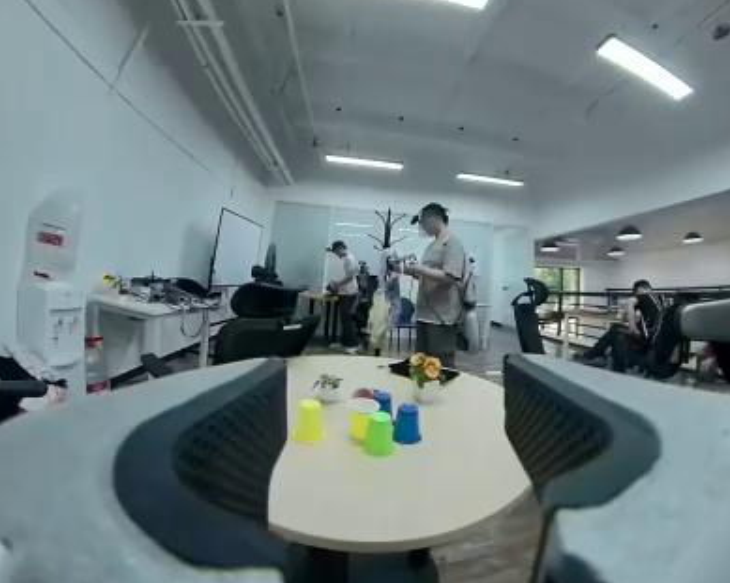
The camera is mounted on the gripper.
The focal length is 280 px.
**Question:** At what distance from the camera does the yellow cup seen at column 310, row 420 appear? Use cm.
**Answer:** 63.4 centimetres

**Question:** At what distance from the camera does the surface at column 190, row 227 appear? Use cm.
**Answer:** 285.9 centimetres

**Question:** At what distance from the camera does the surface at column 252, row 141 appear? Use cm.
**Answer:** 330.6 centimetres

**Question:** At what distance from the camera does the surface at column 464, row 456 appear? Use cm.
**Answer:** 57.7 centimetres

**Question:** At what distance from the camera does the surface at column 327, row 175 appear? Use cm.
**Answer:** 514.2 centimetres

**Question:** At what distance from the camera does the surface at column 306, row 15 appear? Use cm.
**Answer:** 207.0 centimetres

